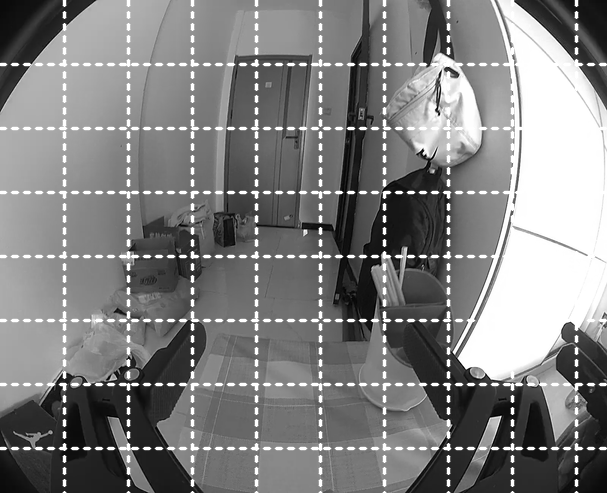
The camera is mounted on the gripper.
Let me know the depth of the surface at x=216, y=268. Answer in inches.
60.1

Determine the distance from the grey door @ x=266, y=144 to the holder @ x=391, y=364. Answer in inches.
97.0

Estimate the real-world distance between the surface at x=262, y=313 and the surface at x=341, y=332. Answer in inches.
15.8

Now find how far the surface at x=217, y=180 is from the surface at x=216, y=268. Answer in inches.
49.9

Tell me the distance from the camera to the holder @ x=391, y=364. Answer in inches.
9.4

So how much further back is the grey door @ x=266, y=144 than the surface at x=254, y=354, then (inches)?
74.4

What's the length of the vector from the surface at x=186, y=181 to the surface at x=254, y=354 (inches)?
67.8

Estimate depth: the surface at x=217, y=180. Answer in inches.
91.5

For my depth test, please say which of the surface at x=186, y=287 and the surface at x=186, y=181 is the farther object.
surface at x=186, y=181

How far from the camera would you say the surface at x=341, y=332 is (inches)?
41.2

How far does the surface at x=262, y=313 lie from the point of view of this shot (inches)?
44.8

